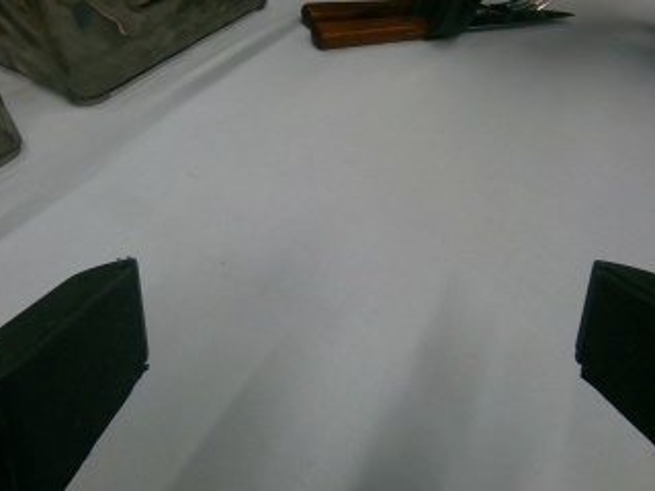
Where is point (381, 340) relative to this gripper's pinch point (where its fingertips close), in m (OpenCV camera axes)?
(0.010, 0.024, 0.034)

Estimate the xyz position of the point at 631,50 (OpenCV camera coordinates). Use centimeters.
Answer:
(21.8, -14.0, 31.8)

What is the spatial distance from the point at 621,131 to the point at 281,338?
8.97 inches

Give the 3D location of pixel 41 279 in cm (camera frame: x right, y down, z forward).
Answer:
(-9.5, 1.1, 14.5)

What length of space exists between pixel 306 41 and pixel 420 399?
21.7 cm

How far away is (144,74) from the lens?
22.2 cm

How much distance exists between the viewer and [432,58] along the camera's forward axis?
273mm

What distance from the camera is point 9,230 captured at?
155 millimetres

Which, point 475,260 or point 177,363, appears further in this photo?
point 475,260

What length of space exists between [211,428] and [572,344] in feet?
0.41

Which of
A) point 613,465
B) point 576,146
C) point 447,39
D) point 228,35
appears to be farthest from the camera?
point 447,39

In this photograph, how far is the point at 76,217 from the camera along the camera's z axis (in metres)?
0.16

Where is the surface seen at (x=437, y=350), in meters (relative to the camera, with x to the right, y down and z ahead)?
(0.036, 0.035, 0.148)

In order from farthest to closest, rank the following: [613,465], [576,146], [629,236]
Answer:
[576,146], [629,236], [613,465]

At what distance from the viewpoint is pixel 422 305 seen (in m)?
0.16

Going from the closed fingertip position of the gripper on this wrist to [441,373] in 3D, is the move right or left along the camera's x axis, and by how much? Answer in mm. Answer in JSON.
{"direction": "right", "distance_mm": 29}

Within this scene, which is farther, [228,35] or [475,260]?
[228,35]

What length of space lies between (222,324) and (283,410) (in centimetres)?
3.4

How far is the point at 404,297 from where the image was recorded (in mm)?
160

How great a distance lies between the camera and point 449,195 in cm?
19.7

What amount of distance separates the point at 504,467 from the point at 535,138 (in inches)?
6.73

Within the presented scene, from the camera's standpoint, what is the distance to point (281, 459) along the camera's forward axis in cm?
12.1

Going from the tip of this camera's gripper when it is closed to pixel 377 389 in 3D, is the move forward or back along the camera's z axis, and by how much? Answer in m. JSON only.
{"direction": "forward", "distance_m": 0.024}

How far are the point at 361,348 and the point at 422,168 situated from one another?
9.8 centimetres

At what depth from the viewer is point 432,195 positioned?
19.6cm

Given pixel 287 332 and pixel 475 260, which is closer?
pixel 287 332

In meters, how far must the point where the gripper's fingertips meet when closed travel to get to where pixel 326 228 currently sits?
0.06
